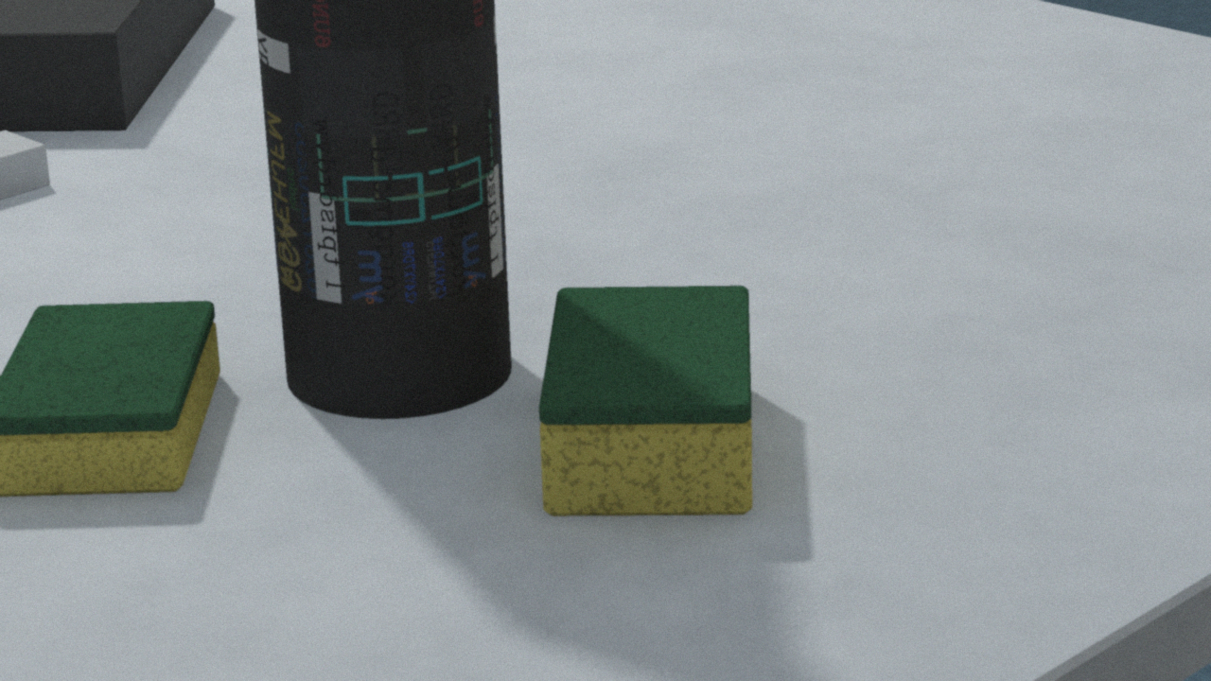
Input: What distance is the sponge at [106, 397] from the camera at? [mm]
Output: 793
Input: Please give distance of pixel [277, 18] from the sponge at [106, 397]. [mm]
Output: 128
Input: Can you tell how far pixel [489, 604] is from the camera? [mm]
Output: 721
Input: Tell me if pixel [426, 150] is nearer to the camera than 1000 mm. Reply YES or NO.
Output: YES
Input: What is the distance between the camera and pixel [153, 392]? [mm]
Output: 796
